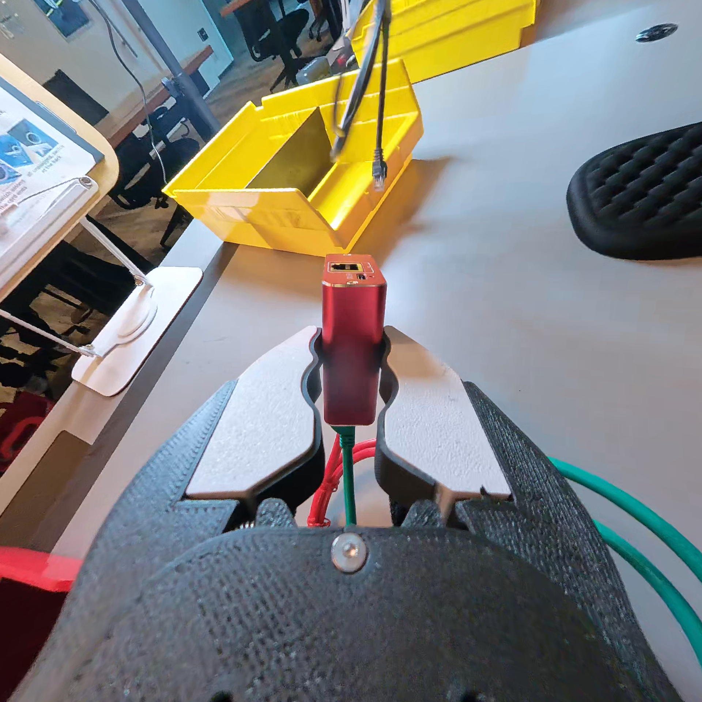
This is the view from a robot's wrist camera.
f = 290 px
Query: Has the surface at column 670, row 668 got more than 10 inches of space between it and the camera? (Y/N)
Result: N
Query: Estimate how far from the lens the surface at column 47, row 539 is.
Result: 12.3 inches
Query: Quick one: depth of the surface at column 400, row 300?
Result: 11.4 inches
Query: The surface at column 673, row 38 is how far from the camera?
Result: 12.7 inches
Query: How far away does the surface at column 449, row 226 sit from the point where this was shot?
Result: 12.3 inches
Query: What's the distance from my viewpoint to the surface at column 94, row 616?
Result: 1.8 inches
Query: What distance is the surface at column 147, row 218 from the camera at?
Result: 114.8 inches
